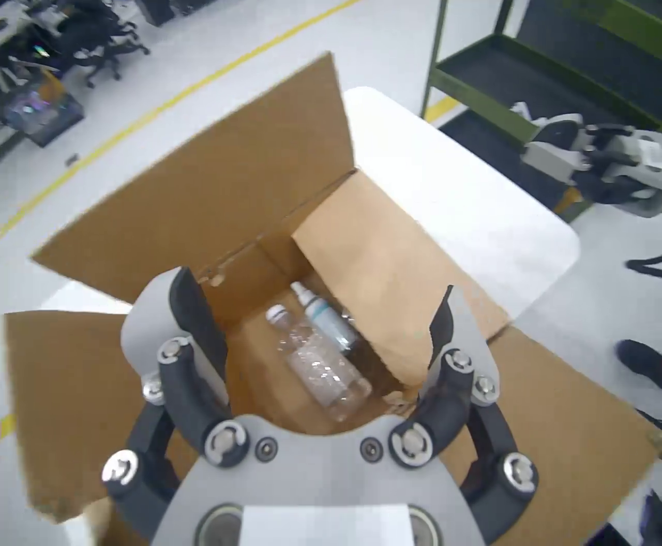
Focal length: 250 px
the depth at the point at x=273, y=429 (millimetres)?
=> around 62 millimetres
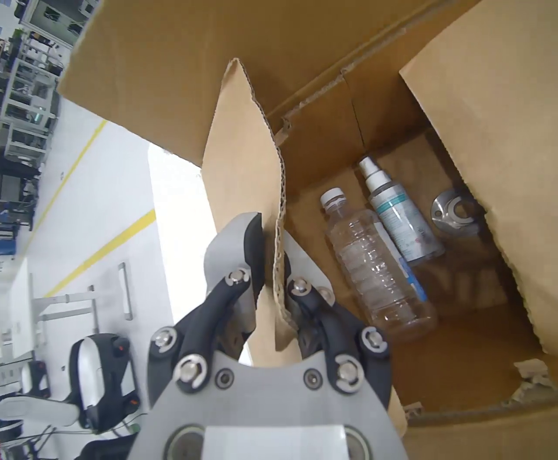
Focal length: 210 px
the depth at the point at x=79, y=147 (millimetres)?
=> around 2428 millimetres
